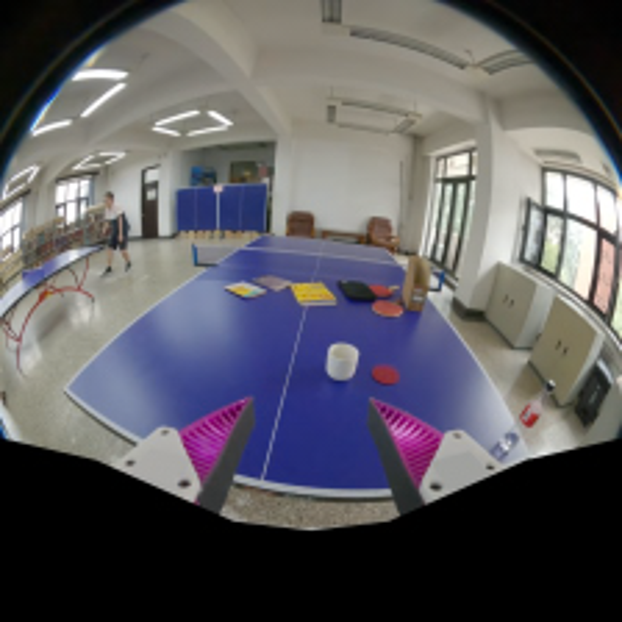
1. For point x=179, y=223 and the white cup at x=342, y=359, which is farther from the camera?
point x=179, y=223
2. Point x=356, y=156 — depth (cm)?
about 564.2 cm
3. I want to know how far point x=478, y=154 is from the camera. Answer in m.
about 2.333 m
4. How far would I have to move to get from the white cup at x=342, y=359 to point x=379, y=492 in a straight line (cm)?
about 38.6 cm
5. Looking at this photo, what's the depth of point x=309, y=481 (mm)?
about 404 mm
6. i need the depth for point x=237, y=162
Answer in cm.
about 766.6 cm
